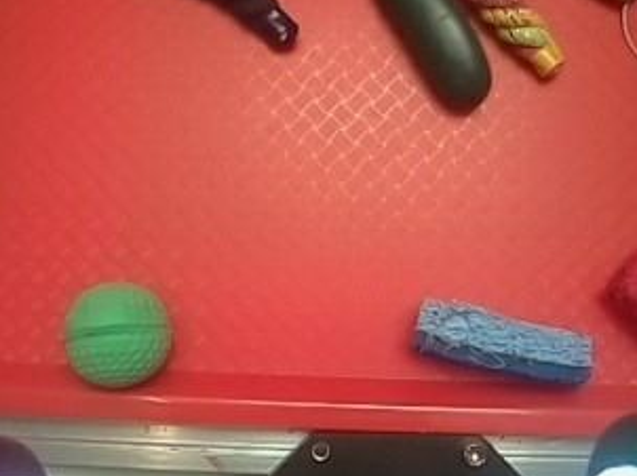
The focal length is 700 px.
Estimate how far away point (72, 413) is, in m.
0.265
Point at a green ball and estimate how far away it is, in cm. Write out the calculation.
Pixel: (121, 331)
Edges: (66, 335), (171, 335)
Size in the image = 171 - 66 = 105 px
Actual size ~ 3.8 cm
Distance from the camera = focal length * actual size / size in the image = 700 * 3.8 / 105 = 25.3 cm
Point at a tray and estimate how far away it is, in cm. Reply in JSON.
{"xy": [294, 394], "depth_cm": 26.6}
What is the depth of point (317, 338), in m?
0.278
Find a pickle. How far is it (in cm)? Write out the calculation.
Pixel: (431, 30)
Edges: (405, 46), (462, 11)
Size in the image = sqrt((462 - 405)**2 + (46 - 11)**2) = 67 px
Actual size ~ 2.6 cm
Distance from the camera = focal length * actual size / size in the image = 700 * 2.6 / 67 = 27.2 cm
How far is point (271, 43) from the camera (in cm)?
28.6
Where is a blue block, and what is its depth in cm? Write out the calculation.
Pixel: (503, 340)
Edges: (417, 324), (594, 363)
Size in the image = sqrt((594 - 417)**2 + (363 - 324)**2) = 181 px
Actual size ~ 6.6 cm
Distance from the camera = focal length * actual size / size in the image = 700 * 6.6 / 181 = 25.5 cm
